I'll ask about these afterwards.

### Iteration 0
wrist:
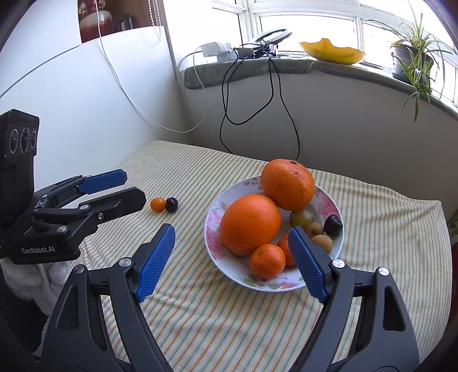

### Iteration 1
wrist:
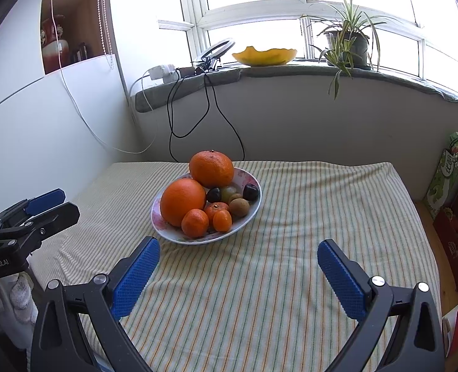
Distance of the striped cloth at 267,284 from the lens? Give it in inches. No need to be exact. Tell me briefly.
I'd estimate 8 in.
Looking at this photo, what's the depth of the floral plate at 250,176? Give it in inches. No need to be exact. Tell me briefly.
Close to 12 in.
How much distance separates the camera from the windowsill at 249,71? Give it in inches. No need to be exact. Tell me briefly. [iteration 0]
16 in or so.
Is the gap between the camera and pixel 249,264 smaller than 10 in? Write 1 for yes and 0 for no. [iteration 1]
1
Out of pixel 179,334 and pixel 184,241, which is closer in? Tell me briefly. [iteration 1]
Going with pixel 179,334.
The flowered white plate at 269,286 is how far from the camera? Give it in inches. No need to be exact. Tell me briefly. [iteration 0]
6 in, roughly.
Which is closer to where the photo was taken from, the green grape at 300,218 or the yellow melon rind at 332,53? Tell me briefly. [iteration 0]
The green grape is nearer the lens.
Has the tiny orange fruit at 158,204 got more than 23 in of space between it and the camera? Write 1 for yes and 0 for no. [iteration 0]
0
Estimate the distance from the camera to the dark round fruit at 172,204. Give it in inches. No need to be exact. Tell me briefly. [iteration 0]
Estimated at 11 in.
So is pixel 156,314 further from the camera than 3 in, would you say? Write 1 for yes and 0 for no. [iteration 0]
1
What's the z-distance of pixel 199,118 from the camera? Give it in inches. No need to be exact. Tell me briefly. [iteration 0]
The camera is 24 in from pixel 199,118.
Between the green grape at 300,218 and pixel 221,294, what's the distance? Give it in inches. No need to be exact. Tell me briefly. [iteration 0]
Best guess: 5 in.
